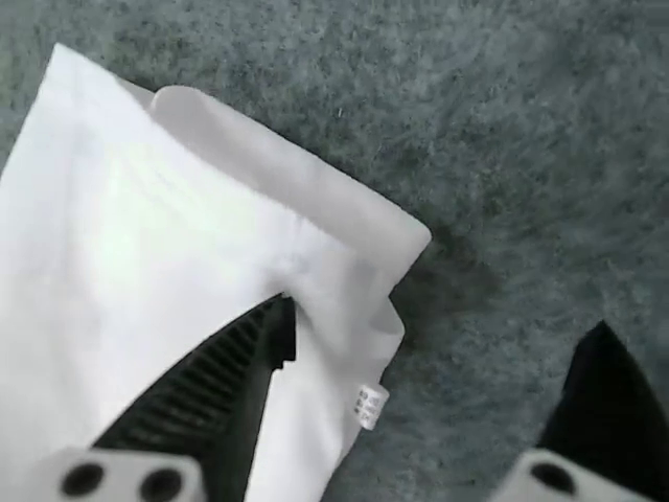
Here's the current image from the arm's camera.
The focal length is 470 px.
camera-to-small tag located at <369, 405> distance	144 millimetres
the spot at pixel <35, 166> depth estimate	179 millimetres
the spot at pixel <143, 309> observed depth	169 millimetres
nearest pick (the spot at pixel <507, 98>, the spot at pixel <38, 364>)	the spot at pixel <507, 98>
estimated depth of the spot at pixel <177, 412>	89 millimetres
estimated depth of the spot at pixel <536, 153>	143 millimetres
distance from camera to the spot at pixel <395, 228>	144 millimetres
